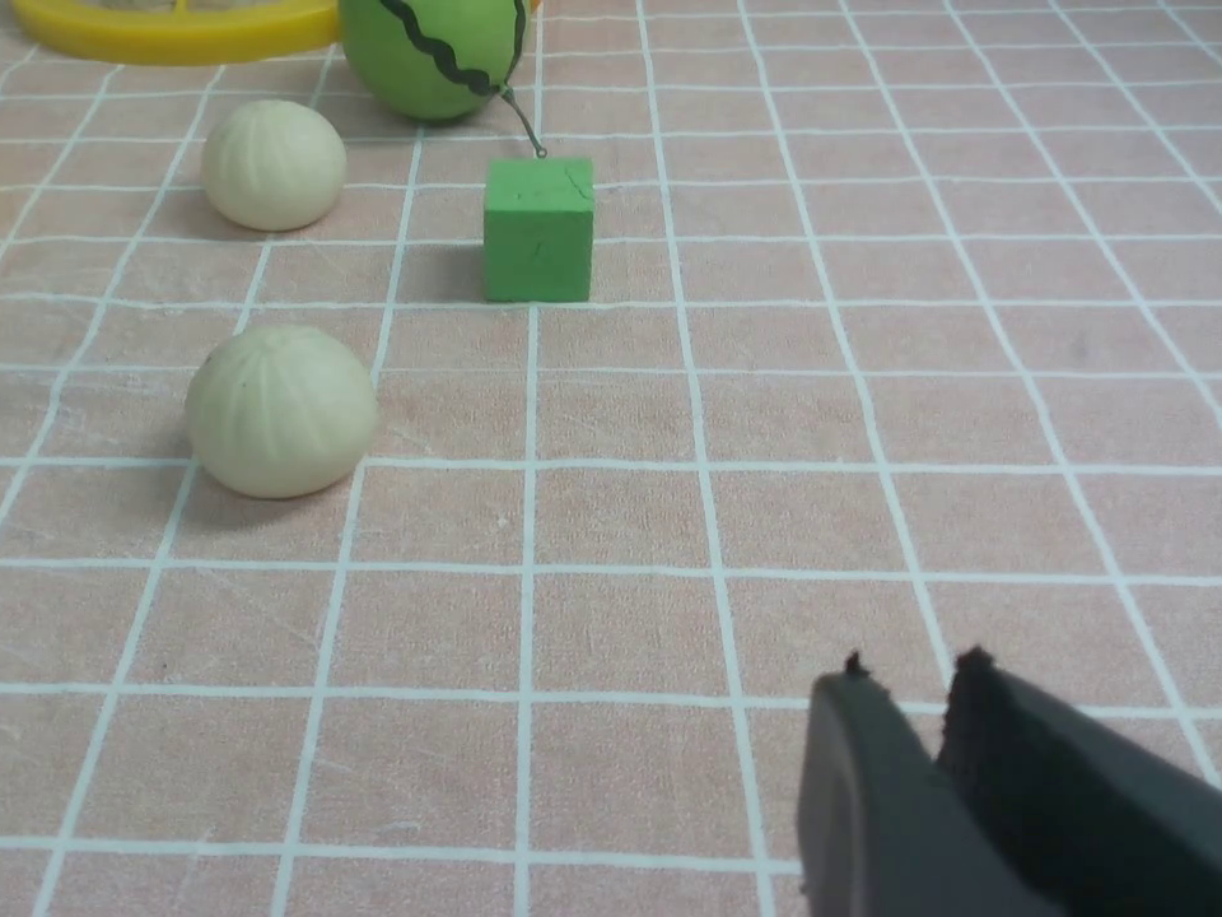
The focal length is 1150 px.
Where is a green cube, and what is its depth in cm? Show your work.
Location: (541, 189)
Endpoints: (539, 159), (539, 301)
Span in the image = 301 − 159 = 142 px
Real span ≈ 4.8 cm
Distance = focal length × real span / span in the image = 1150 × 4.8 / 142 = 38.9 cm
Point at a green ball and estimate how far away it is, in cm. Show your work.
Location: (434, 49)
Endpoints: (348, 61), (517, 61)
Span in the image = 517 − 348 = 169 px
Real span ≈ 7.0 cm
Distance = focal length × real span / span in the image = 1150 × 7.0 / 169 = 47.6 cm
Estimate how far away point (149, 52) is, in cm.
55.5
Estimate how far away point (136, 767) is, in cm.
26.9
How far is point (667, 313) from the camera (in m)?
0.390
